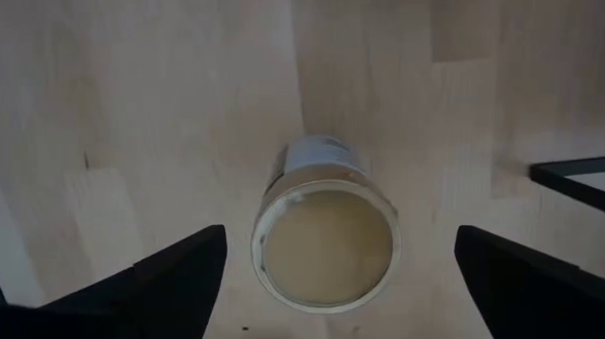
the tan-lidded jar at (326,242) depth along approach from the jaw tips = 0.5 inches
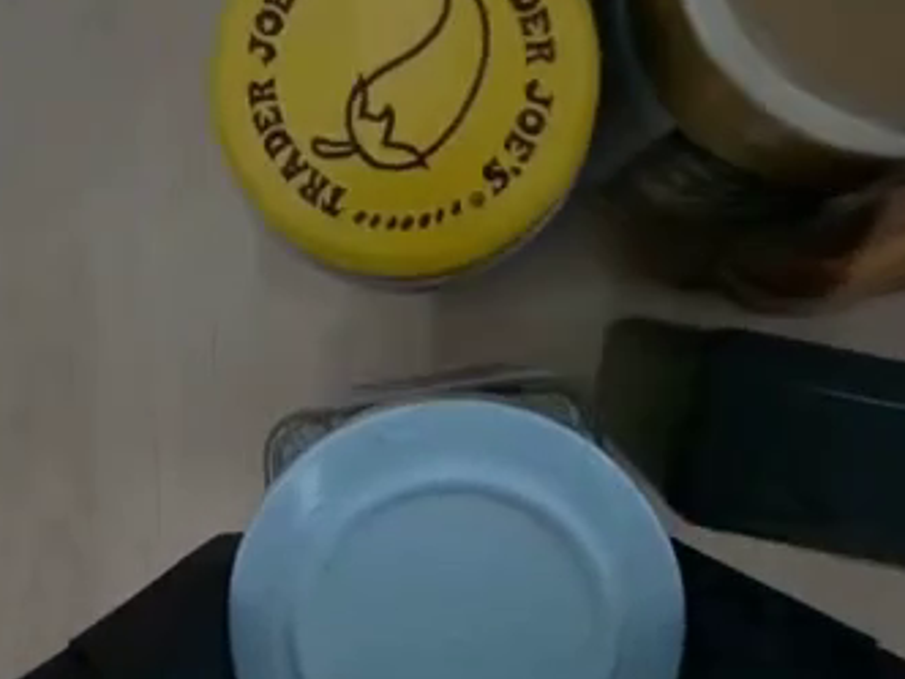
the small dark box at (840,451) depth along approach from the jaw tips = 1.1 inches
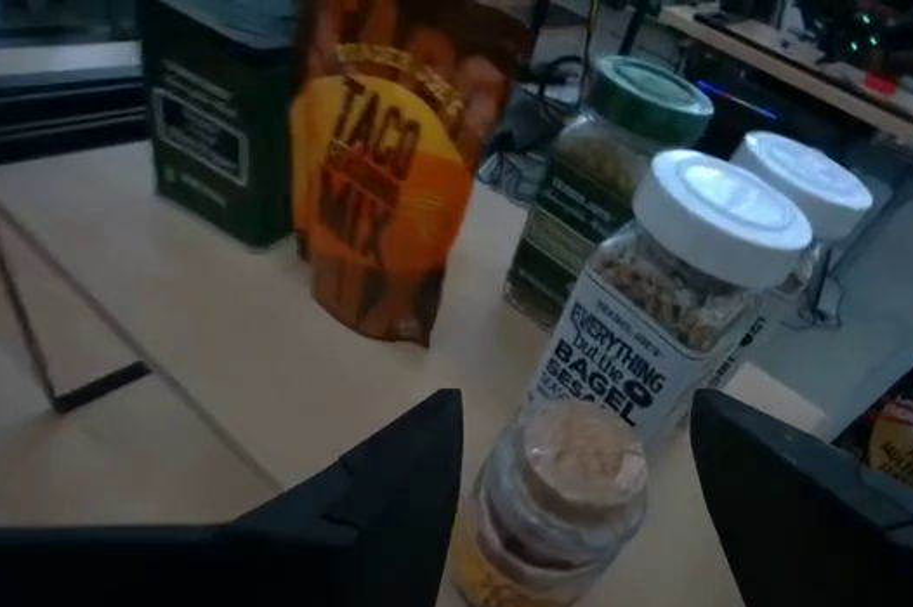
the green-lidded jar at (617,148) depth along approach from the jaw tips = 4.1 inches
